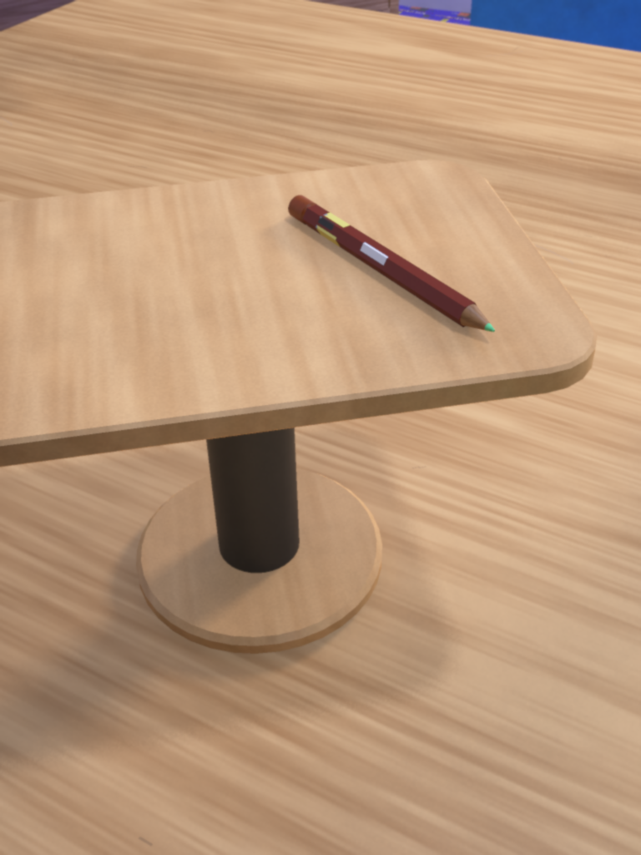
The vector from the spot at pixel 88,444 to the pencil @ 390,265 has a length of 9.7 centimeters.
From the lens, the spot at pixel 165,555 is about 34.4 centimeters away.
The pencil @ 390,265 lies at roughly 27.0 centimeters from the camera.
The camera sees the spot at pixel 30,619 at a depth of 33.3 centimeters.
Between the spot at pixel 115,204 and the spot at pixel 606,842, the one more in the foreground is the spot at pixel 606,842.
